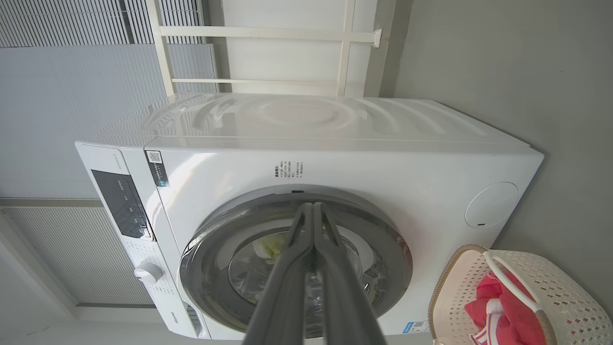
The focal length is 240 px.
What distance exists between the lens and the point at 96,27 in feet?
2.950

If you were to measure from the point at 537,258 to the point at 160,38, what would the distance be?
1.251m

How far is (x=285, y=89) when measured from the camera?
107.7 centimetres

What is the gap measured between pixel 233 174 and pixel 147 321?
6.283 feet

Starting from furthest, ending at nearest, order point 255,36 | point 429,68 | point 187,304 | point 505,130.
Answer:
point 255,36, point 429,68, point 187,304, point 505,130

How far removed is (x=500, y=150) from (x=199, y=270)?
0.561m

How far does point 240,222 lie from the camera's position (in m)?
0.371

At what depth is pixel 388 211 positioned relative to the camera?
0.412 meters

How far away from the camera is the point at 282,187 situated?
378 mm

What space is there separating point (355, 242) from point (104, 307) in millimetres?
2206

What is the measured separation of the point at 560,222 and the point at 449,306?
27.0 cm

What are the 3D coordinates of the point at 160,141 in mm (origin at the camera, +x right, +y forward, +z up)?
(-232, 370, 48)

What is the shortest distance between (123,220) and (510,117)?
788 mm

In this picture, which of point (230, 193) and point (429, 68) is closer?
point (230, 193)

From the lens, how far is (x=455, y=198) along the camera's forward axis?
403 millimetres

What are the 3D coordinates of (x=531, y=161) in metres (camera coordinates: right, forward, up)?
(0.375, 0.376, 0.016)

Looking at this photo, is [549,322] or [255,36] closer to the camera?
[549,322]

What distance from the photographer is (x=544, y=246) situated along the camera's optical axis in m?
0.389

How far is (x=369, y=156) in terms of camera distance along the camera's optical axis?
360 mm

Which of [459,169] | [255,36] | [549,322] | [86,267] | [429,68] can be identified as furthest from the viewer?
[86,267]

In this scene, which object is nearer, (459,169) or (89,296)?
(459,169)

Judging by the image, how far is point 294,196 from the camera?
363 mm

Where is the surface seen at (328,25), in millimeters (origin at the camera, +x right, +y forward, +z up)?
(94, 955, 603)
